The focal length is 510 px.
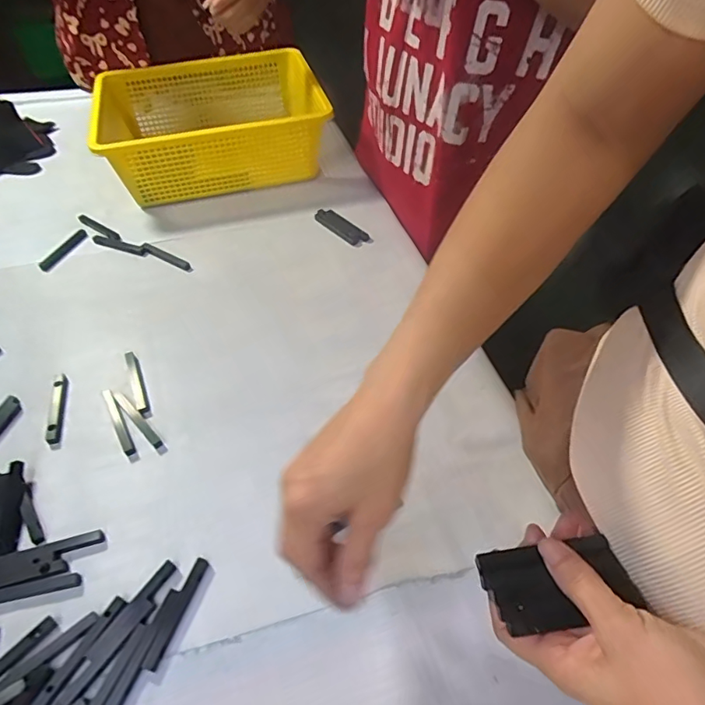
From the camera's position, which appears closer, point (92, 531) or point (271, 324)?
point (92, 531)

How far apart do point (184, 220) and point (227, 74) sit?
0.283 m

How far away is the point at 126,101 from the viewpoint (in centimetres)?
73.7

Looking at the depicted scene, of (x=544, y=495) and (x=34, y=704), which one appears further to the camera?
(x=544, y=495)

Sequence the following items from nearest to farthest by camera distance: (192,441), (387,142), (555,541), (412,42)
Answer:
1. (555,541)
2. (192,441)
3. (412,42)
4. (387,142)

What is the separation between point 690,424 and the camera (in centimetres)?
25.4

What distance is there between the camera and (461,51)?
1.503ft

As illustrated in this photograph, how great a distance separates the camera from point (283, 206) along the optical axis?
695 millimetres

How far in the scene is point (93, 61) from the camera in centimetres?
85.2

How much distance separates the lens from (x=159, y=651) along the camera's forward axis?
34.5 cm

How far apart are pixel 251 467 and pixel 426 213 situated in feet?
1.147

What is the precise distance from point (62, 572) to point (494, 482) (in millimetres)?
344

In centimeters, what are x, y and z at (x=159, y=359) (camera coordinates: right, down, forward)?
(-19.7, 0.7, 51.9)

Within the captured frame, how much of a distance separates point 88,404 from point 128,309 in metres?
0.129

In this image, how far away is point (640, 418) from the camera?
278 millimetres

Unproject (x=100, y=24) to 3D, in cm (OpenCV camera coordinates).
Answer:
(-40.0, -52.1, 80.4)

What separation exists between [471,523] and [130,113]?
2.432ft

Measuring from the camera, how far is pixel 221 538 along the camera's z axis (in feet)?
1.288

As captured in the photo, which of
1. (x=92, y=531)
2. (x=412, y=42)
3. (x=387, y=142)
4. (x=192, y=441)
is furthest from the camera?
(x=387, y=142)

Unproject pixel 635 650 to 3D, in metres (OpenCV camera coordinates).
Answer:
(0.127, 0.134, 0.228)

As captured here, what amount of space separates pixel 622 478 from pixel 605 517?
27 millimetres

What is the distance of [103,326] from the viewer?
0.547 m

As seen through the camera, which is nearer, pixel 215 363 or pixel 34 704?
pixel 34 704
